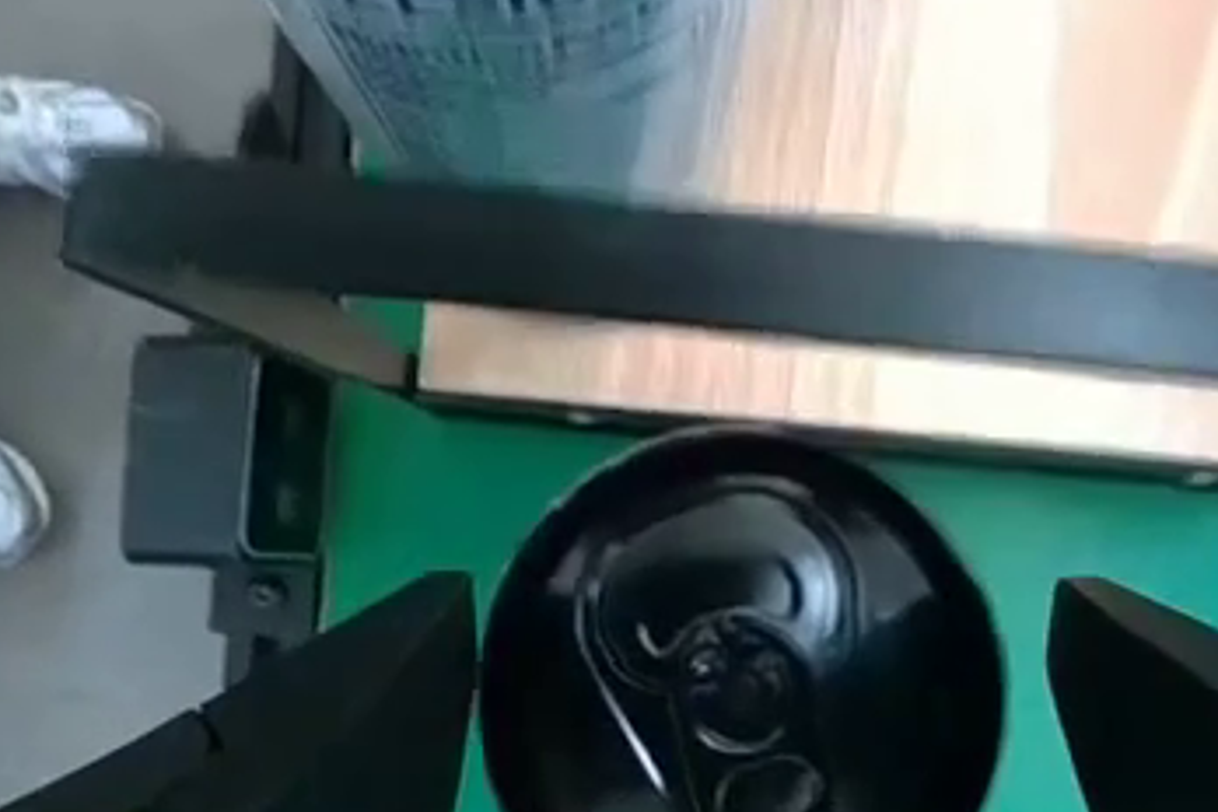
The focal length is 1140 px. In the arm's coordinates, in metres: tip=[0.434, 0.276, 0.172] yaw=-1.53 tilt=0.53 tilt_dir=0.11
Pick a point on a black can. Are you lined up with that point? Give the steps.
Black can: at (740, 701)
Spot straight below the gripper: (773, 621)
Gap right in the image ≈ -0.003 m
Gap up in the image ≈ -0.008 m
Image right, in the arm's axes = (cos(yaw), sin(yaw)) = (cos(-1.53), sin(-1.53)) = (0.041, -0.999)
Image up, in the arm's axes = (-sin(yaw), cos(yaw)) = (0.999, 0.041)
Move = gap right × image right + gap up × image up = -0.003 × (0.041, -0.999) + (-0.008) × (0.999, 0.041) = (-0.008, 0.003) m
New position = tip + move = (0.434, 0.276) + (-0.008, 0.003) = (0.426, 0.279) m
Distance to move = √((-0.008)² + 0.003²) = 0.009 m
Lined up (within 0.02 m)? 0.009 < 0.02, so yes
